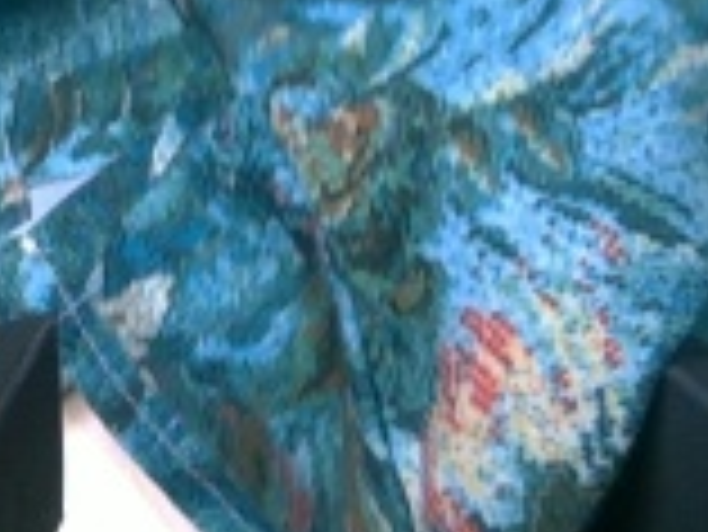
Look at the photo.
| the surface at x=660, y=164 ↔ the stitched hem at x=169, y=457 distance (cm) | 9.2 |
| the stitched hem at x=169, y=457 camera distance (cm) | 16.6 |
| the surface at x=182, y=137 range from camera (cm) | 19.5 |
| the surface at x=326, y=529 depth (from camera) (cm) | 14.9 |
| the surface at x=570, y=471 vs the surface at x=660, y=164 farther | surface at x=660, y=164 |
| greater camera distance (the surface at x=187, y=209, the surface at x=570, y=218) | surface at x=187, y=209 |
